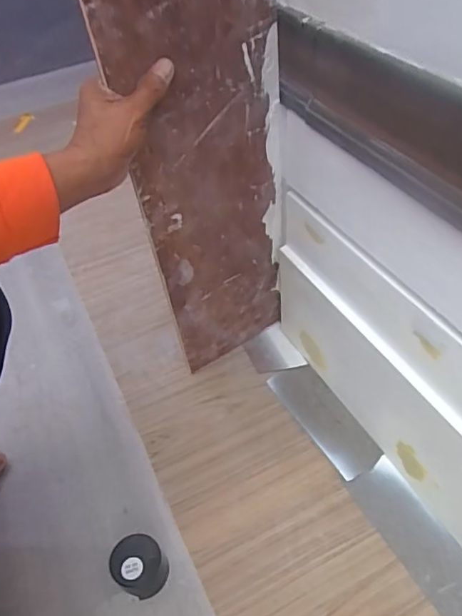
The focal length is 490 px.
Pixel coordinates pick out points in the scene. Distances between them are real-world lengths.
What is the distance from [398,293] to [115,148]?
1.057ft

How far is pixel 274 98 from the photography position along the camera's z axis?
0.598 m

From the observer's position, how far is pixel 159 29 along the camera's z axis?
0.478 m

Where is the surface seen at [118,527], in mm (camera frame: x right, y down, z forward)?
(-152, 298, 648)

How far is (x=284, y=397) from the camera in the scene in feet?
2.531

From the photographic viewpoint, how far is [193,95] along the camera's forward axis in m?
0.537

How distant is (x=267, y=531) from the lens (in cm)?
63.0

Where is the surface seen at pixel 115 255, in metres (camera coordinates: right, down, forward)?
(-0.243, -0.108, 1.050)

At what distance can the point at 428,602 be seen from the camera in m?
0.548

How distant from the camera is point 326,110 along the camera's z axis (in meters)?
0.536

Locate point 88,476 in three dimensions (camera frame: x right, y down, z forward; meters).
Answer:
(-0.208, 0.247, 0.706)

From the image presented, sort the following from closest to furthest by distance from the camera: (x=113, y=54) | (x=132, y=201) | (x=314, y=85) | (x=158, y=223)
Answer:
(x=113, y=54), (x=314, y=85), (x=158, y=223), (x=132, y=201)

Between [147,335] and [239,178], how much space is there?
0.369 m

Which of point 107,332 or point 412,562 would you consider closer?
point 412,562

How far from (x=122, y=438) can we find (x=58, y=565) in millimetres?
193

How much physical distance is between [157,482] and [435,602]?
0.382m

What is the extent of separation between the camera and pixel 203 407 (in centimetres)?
77.6

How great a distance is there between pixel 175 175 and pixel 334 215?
19.1 centimetres

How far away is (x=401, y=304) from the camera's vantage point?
1.763 feet

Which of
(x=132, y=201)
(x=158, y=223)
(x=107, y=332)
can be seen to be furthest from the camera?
(x=132, y=201)

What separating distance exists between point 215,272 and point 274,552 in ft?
1.262

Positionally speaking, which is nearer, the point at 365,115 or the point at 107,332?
the point at 365,115

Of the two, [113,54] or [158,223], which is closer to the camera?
[113,54]
